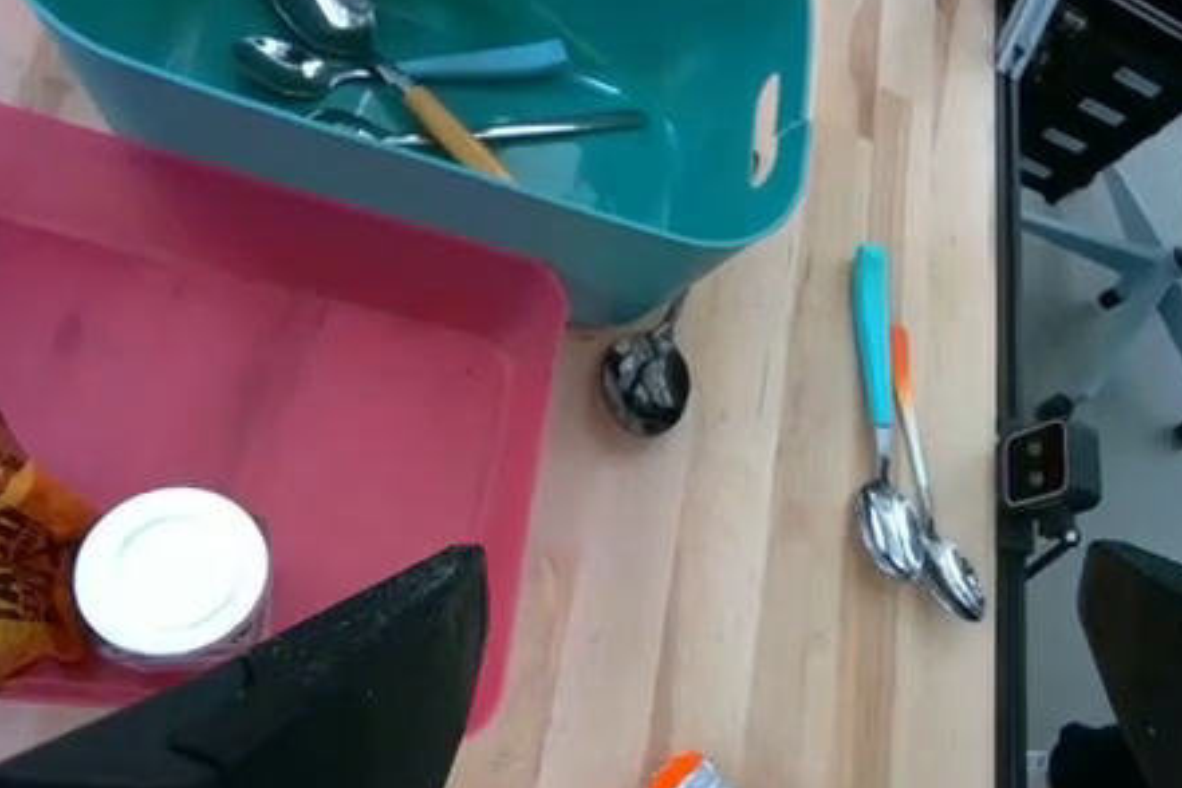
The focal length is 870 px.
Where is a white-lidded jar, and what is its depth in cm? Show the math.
Pixel: (175, 577)
Edges: (172, 489), (172, 668)
Apparent span = 668 - 489 = 179 px
Actual span ≈ 4.6 cm
Depth = focal length · actual span / apparent span = 870 · 4.6 / 179 = 22.4 cm
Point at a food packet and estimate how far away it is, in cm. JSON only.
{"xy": [1, 623], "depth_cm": 22.8}
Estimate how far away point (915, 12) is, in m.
0.604
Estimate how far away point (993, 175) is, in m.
0.581
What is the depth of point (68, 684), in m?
0.287
